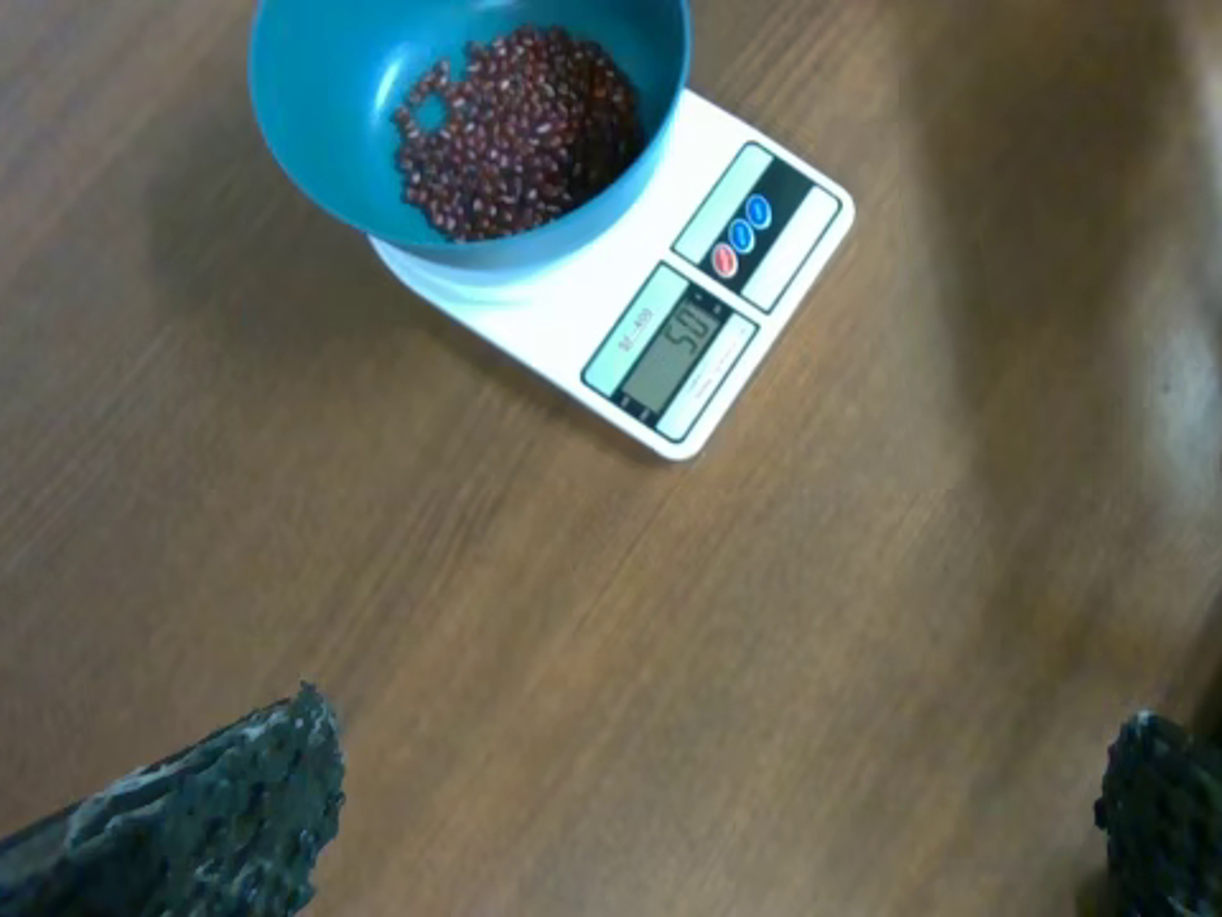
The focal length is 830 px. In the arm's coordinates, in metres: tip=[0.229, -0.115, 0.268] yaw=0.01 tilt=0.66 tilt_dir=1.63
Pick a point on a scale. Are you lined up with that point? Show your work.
Scale: at (642, 322)
Where the gripper would land if lowered vertically: (758, 662)
Gap right in the picture ≈ -0.052 m
Gap up in the picture ≈ 0.152 m
Picture right, in the arm's axes = (cos(yaw), sin(yaw)) = (cos(0.01), sin(0.01)) = (1.000, 0.010)
Picture up, in the arm's axes = (-sin(yaw), cos(yaw)) = (-0.010, 1.000)
Move = gap right × picture right + gap up × picture up = -0.052 × (1.000, 0.010) + 0.152 × (-0.010, 1.000) = (-0.054, 0.151) m
Goal = tip + move = (0.229, -0.115) + (-0.054, 0.151) = (0.175, 0.036) m
Length of the move = √((-0.054)² + 0.151²) = 0.160 m
Lined up (within 0.02 m)? 0.160 ≥ 0.02, so no
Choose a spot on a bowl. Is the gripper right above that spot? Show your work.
Bowl: at (342, 52)
Where the gripper would land if lowered vertically: (758, 662)
Gap right in the picture ≈ -0.176 m
Gap up in the picture ≈ 0.253 m
Picture right, in the arm's axes = (cos(yaw), sin(yaw)) = (cos(0.01), sin(0.01)) = (1.000, 0.010)
Picture up, in the arm's axes = (-sin(yaw), cos(yaw)) = (-0.010, 1.000)
Move = gap right × picture right + gap up × picture up = -0.176 × (1.000, 0.010) + 0.253 × (-0.010, 1.000) = (-0.179, 0.251) m
Goal = tip + move = (0.229, -0.115) + (-0.179, 0.251) = (0.050, 0.136) m
Length of the move = √((-0.179)² + 0.251²) = 0.308 m
Lined up (within 0.02 m)? 0.308 ≥ 0.02, so no
